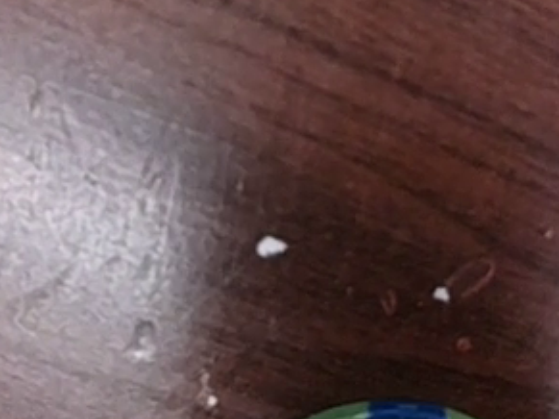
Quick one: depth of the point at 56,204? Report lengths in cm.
Roughly 7.7 cm.
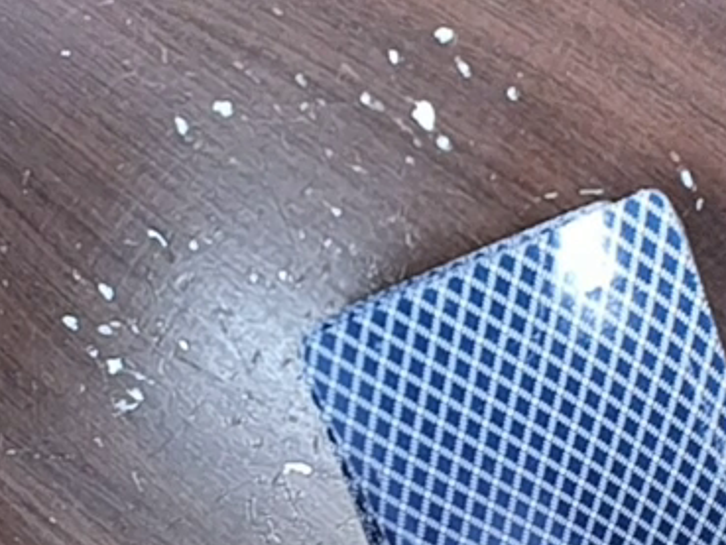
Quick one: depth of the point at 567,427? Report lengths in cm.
Roughly 9.3 cm.
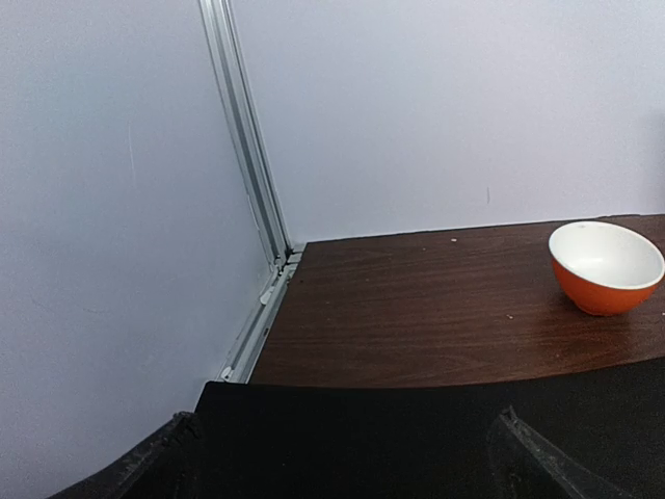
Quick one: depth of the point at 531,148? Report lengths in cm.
Roughly 40.3 cm.
